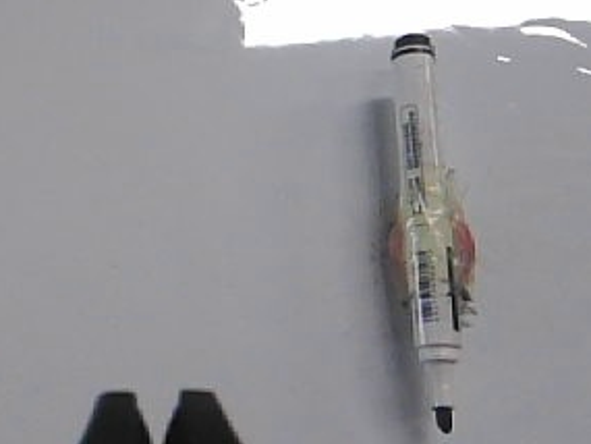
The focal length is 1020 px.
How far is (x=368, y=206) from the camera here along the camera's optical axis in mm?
374

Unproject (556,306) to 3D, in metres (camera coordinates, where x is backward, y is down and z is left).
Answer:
(-0.370, 0.028, -0.088)

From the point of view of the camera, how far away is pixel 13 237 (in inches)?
13.83

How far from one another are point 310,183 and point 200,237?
4.5 cm

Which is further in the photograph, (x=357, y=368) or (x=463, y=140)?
(x=463, y=140)

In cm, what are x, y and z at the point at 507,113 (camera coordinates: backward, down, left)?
(-39.4, -4.1, -7.8)

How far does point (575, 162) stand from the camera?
39.0 centimetres

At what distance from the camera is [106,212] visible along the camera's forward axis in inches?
14.14

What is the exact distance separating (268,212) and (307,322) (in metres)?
0.042

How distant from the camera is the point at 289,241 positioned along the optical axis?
0.365 m

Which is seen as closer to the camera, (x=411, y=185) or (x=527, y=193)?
(x=411, y=185)

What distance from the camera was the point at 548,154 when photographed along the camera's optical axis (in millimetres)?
390

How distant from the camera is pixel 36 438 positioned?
0.329 metres

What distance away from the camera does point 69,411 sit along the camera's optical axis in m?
0.333

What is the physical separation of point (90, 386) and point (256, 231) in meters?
0.080

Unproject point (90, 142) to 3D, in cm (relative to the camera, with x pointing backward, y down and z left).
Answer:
(-36.8, -2.9, 7.5)

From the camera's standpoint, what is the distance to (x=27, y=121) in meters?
0.367

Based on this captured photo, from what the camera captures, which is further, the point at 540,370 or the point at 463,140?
the point at 463,140

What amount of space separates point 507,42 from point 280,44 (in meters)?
0.086

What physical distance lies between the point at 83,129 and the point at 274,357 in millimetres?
108
